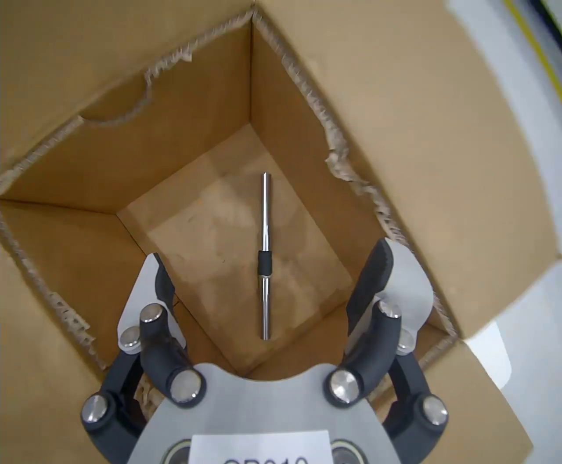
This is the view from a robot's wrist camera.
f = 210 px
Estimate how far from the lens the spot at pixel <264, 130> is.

The spot at pixel <264, 130> lies at roughly 10.4 inches from the camera.

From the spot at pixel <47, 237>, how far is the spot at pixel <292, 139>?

The straight-line distance between the spot at pixel <47, 237> and the spot at pixel <292, 139> is 9.0 inches.

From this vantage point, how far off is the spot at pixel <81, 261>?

The distance from the camera to the spot at pixel <81, 261> comes out to 7.1 inches.

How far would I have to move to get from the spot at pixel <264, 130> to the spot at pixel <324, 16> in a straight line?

distance from the spot at pixel <264, 130> to the spot at pixel <324, 16> is roughly 5.2 inches

